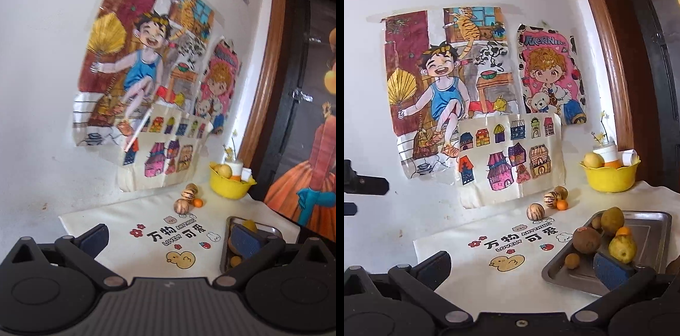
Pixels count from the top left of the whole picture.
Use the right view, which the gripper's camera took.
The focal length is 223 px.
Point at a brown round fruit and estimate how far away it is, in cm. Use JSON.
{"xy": [586, 240], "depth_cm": 39.9}
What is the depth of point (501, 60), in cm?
58.1
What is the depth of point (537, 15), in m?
0.583
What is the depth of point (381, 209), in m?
0.530
